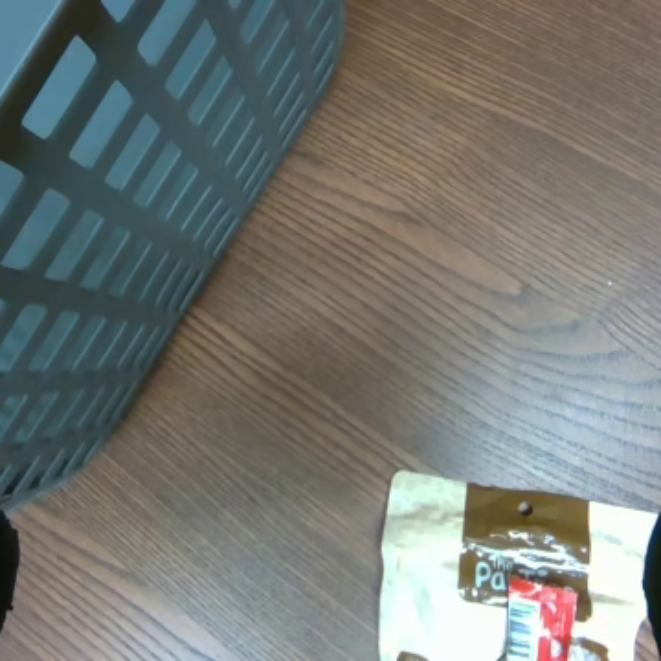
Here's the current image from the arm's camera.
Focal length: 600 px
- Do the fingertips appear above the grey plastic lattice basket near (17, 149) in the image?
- No.
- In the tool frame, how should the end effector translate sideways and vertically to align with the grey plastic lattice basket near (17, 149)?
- Left: 0.074 m; up: 0.049 m.
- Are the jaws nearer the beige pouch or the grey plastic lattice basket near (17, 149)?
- The grey plastic lattice basket.
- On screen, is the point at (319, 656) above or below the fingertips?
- Below.
